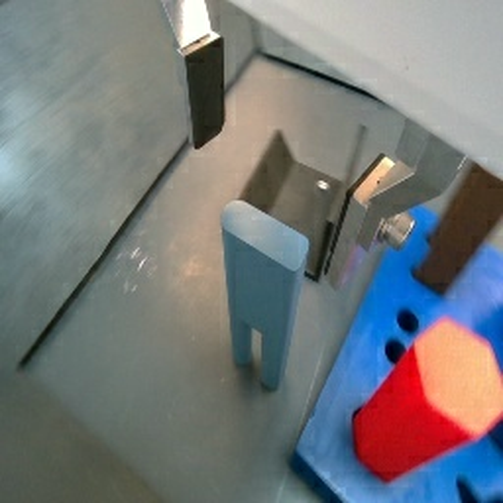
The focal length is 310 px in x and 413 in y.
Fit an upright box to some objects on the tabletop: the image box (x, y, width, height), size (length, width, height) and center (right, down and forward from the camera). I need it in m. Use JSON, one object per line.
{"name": "blue-gray plastic block", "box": [222, 200, 86, 189], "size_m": [0.052, 0.021, 0.150], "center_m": [0.007, 0.039, 0.234]}

